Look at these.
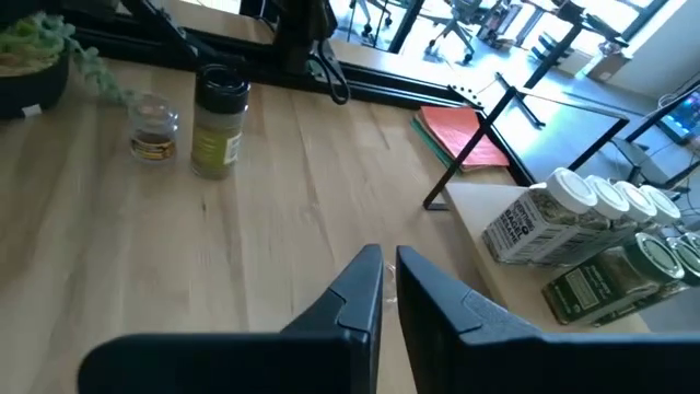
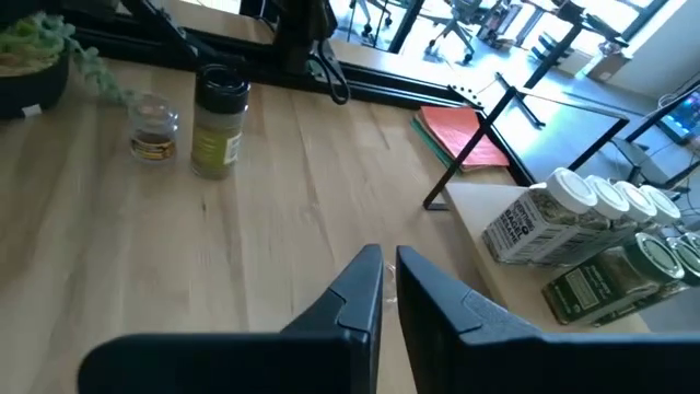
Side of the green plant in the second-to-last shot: left.
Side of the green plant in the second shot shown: left.
